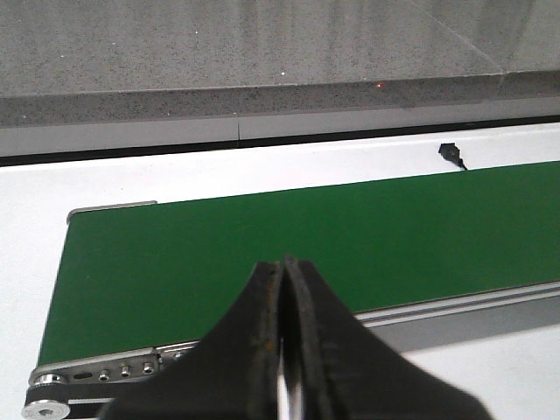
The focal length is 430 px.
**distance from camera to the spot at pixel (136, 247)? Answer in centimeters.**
37.0 centimetres

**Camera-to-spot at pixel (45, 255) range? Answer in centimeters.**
44.4 centimetres

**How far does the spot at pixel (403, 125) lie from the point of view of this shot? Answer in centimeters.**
64.5 centimetres

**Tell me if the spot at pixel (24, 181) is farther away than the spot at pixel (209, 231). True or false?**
True

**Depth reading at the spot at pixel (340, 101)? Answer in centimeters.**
58.3 centimetres

